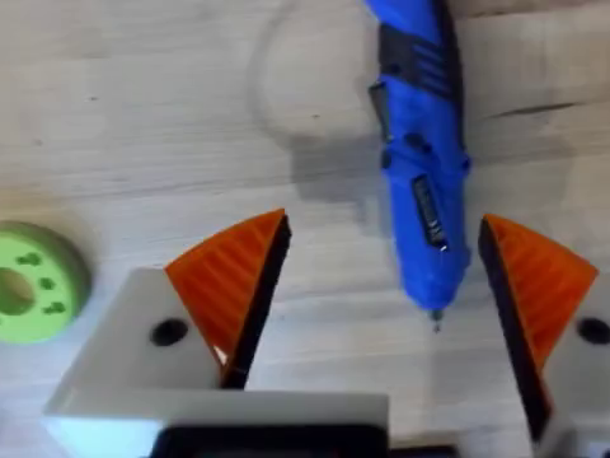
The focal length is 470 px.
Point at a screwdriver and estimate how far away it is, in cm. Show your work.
Position in the image: (420, 166)
Endpoints: (381, 166), (470, 159)
Span in the image = √((470 − 381)² + (166 − 159)²) = 89 px
Real span ≈ 5.4 cm
Depth = focal length × real span ÷ span in the image = 470 × 5.4 ÷ 89 = 28.5 cm
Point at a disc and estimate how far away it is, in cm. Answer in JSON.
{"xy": [12, 280], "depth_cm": 33.3}
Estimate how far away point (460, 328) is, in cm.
35.6
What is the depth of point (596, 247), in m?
0.334
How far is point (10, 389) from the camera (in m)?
0.370
